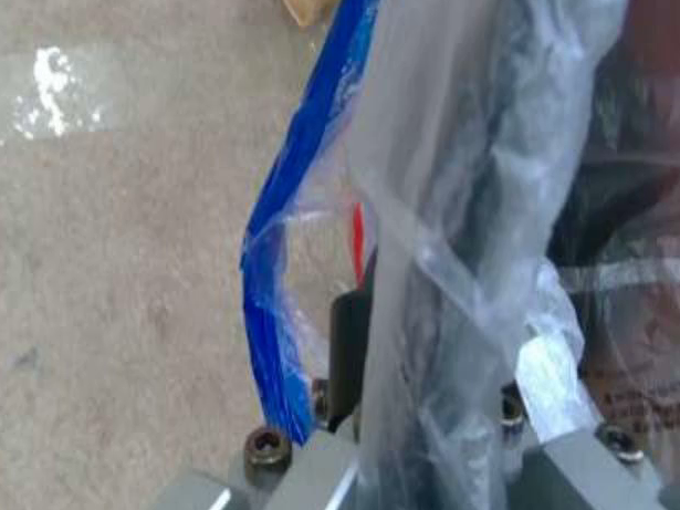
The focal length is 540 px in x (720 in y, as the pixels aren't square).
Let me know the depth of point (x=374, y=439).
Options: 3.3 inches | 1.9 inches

3.3 inches

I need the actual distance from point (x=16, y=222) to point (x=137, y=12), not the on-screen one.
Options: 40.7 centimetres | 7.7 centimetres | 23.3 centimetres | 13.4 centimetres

13.4 centimetres

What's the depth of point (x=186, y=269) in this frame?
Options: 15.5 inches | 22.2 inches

15.5 inches

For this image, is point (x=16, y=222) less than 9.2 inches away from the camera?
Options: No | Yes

No

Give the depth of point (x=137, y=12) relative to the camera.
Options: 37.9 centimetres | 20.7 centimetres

37.9 centimetres

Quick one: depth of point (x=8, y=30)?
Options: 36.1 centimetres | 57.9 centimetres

36.1 centimetres

